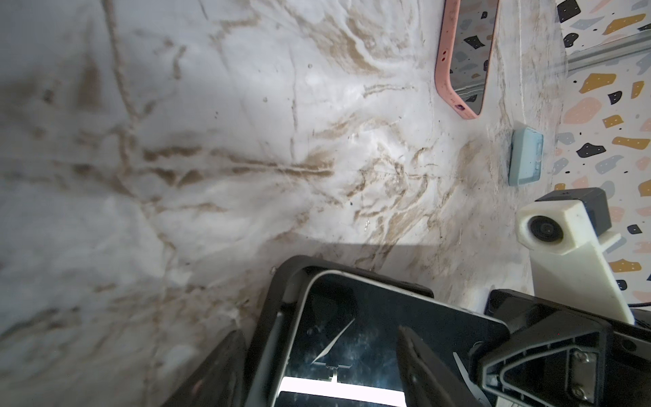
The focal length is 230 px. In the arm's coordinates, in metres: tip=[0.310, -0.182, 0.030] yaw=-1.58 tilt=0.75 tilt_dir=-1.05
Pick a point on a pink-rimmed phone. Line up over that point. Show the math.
Pink-rimmed phone: at (469, 16)
Where the gripper would land: (306, 335)
Offset right in the picture ≈ 0.156 m
Offset up in the picture ≈ 0.182 m
Picture right, in the arm's axes = (cos(yaw), sin(yaw)) = (cos(-1.58), sin(-1.58)) = (-0.009, -1.000)
Picture up, in the arm's axes = (-sin(yaw), cos(yaw)) = (1.000, -0.009)
Move = offset right · picture right + offset up · picture up = 0.156 · (-0.009, -1.000) + 0.182 · (1.000, -0.009) = (0.181, -0.158) m
Goal = tip + move = (0.310, -0.182) + (0.181, -0.158) = (0.491, -0.340) m
Length of the move = √(0.181² + (-0.158)²) = 0.240 m
Lined up before moving (within 0.02 m)? 0.240 ≥ 0.02, so no
